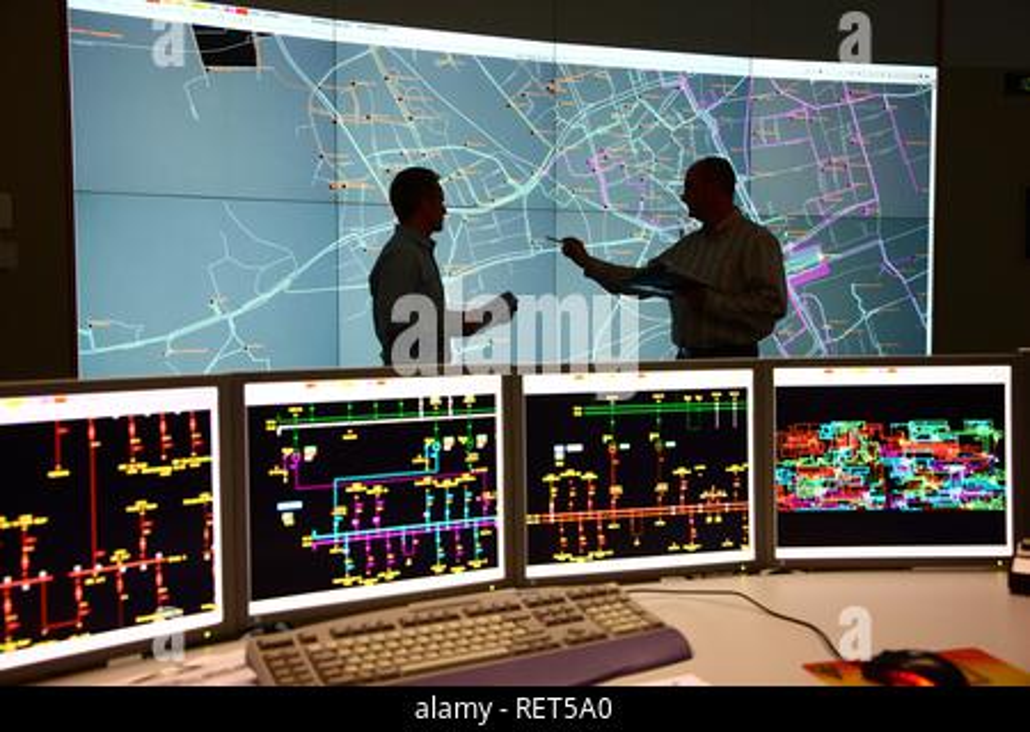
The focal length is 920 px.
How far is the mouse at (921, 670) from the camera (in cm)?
123.5
